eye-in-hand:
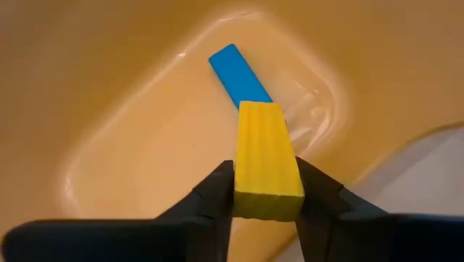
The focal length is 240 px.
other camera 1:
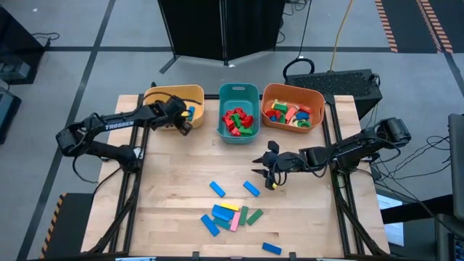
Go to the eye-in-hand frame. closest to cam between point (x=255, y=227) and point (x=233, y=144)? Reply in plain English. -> The closer one is point (x=255, y=227).
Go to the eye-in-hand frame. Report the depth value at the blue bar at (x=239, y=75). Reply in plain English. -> It's about 6.9 inches away.
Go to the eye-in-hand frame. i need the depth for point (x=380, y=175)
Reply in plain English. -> It's roughly 6.3 inches from the lens.
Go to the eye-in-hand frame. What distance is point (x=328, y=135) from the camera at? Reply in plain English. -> Estimated at 6.7 inches.
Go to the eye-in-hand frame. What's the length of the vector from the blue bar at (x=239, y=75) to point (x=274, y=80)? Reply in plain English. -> Just about 1.1 inches.
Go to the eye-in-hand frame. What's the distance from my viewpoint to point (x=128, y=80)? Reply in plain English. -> Close to 7.7 inches.
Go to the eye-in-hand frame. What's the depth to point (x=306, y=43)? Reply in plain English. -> Estimated at 7.0 inches.
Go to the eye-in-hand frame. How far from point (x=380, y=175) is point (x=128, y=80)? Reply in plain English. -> I get 8.1 inches.
